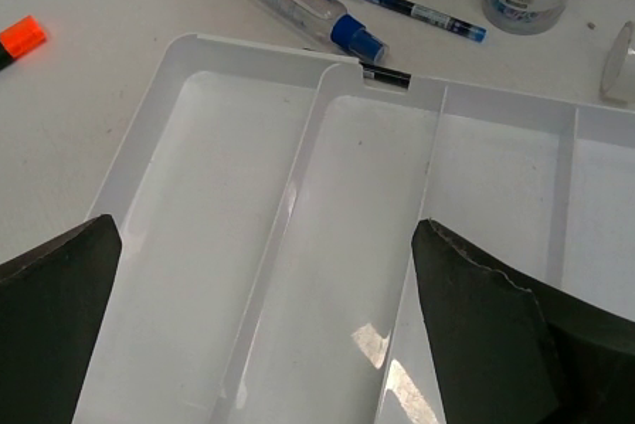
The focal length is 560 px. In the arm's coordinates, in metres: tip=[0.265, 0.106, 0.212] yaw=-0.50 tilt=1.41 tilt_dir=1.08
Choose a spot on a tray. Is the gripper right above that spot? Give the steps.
Tray: at (261, 372)
Spot straight below the gripper: (305, 369)
Offset right in the picture ≈ -0.026 m
Offset up in the picture ≈ 0.000 m
Picture right, in the arm's axes = (cos(yaw), sin(yaw)) = (cos(-0.50), sin(-0.50)) = (0.878, -0.479)
Picture up, in the arm's axes = (-sin(yaw), cos(yaw)) = (0.479, 0.878)
Move = offset right × picture right + offset up × picture up = -0.026 × (0.878, -0.479) + 0.000 × (0.479, 0.878) = (-0.023, 0.012) m
New position = tip + move = (0.265, 0.106) + (-0.023, 0.012) = (0.242, 0.118) m
Length of the move = √((-0.023)² + 0.012²) = 0.026 m
Lined up (within 0.02 m)? 0.026 ≥ 0.02, so no
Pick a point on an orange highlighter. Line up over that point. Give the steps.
Orange highlighter: at (24, 36)
Spot straight below the gripper: (305, 369)
Offset right in the picture ≈ -0.227 m
Offset up in the picture ≈ 0.261 m
Picture right, in the arm's axes = (cos(yaw), sin(yaw)) = (cos(-0.50), sin(-0.50)) = (0.878, -0.479)
Picture up, in the arm's axes = (-sin(yaw), cos(yaw)) = (0.479, 0.878)
Move = offset right × picture right + offset up × picture up = -0.227 × (0.878, -0.479) + 0.261 × (0.479, 0.878) = (-0.074, 0.338) m
New position = tip + move = (0.265, 0.106) + (-0.074, 0.338) = (0.191, 0.444) m
Length of the move = √((-0.074)² + 0.338²) = 0.346 m
Already lined up (within 0.02 m)? 0.346 ≥ 0.02, so no
